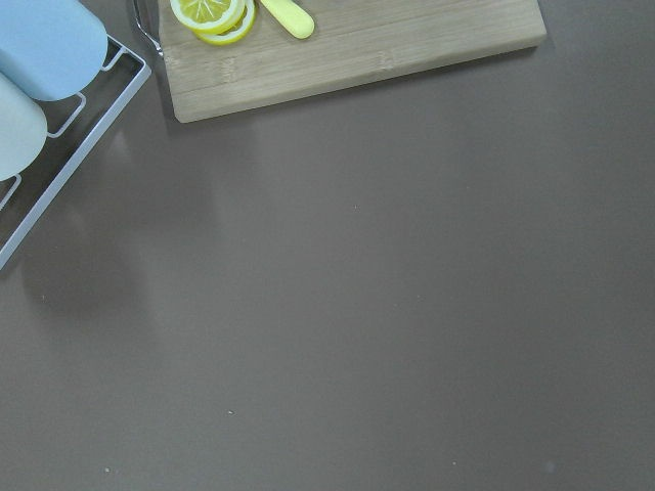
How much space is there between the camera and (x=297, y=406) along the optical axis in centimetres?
39.0

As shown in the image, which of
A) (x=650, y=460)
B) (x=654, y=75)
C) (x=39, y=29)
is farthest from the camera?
(x=654, y=75)

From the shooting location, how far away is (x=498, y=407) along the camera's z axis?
15.39 inches

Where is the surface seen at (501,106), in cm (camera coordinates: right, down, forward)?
(15.2, -12.4, 41.7)

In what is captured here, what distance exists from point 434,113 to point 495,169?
72 millimetres

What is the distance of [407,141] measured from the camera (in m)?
0.413

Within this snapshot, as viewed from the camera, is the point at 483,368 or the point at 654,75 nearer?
the point at 483,368

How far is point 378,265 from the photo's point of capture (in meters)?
0.402

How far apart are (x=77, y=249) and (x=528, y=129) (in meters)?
0.401

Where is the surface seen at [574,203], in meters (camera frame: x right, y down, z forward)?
(0.212, -0.039, 0.408)

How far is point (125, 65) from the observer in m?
0.412

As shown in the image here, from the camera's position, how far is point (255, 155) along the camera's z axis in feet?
1.348

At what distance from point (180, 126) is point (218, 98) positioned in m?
0.043

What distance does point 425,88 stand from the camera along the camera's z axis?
418 mm

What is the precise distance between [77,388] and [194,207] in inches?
6.98

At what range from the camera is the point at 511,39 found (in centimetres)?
40.7

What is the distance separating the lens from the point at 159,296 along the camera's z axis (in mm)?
399

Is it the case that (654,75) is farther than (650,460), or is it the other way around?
(654,75)

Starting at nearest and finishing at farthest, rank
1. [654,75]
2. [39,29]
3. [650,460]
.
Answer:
[39,29] < [650,460] < [654,75]

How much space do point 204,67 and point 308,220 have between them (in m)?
0.157

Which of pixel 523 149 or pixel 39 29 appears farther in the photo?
pixel 523 149

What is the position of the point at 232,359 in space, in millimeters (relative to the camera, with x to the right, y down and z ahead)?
(-79, 92, 394)

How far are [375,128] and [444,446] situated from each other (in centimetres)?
27.3
